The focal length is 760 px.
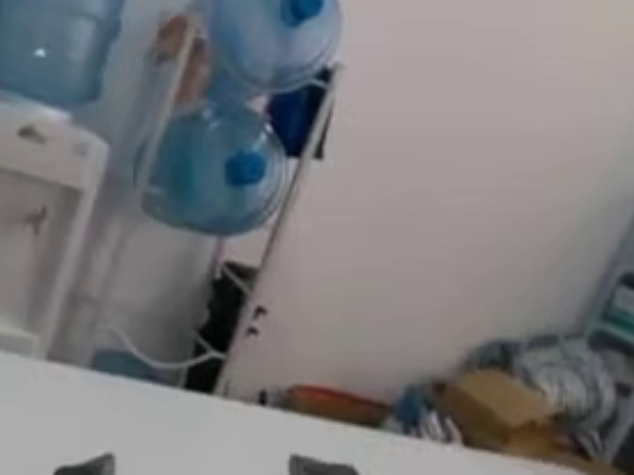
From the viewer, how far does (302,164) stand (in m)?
1.662

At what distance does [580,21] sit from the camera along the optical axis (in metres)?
2.328

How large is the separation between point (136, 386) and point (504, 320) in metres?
2.093

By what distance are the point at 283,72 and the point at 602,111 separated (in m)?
1.292

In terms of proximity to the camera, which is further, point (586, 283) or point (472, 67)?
point (586, 283)

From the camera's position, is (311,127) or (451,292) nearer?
(311,127)

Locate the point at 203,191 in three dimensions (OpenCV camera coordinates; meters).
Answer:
(-0.234, -0.092, 1.522)

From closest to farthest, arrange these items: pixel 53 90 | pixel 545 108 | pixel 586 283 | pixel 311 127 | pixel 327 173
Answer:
1. pixel 53 90
2. pixel 311 127
3. pixel 327 173
4. pixel 545 108
5. pixel 586 283

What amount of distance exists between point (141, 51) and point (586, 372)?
165.3cm

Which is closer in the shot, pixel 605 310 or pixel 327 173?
pixel 327 173

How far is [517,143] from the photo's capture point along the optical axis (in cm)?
235.7

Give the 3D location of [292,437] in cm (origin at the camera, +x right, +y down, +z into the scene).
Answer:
(-2.1, 16.2, 61.0)

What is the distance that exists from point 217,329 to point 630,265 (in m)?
1.430

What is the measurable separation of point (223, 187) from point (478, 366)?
1354 mm

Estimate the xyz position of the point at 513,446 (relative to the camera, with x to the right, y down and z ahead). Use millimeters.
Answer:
(530, 581, 2178)

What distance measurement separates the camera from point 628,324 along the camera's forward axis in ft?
8.451

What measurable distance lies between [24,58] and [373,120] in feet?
3.302

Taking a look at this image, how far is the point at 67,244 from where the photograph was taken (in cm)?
146.0

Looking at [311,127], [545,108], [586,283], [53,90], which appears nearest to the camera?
[53,90]

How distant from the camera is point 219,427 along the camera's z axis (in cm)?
56.5

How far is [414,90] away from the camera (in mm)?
2158

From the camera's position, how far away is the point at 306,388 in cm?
226.9

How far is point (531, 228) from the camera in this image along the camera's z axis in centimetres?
247.3
